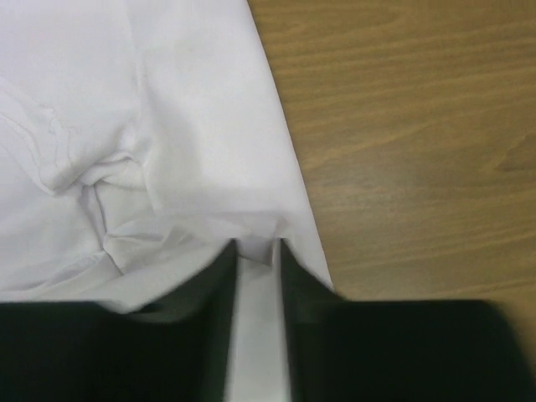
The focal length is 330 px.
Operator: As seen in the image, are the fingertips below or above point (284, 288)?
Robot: above
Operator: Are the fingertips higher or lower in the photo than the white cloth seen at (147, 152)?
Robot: lower
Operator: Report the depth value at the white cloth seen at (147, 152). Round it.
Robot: roughly 0.18 metres
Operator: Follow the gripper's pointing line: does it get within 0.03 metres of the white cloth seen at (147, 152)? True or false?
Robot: false
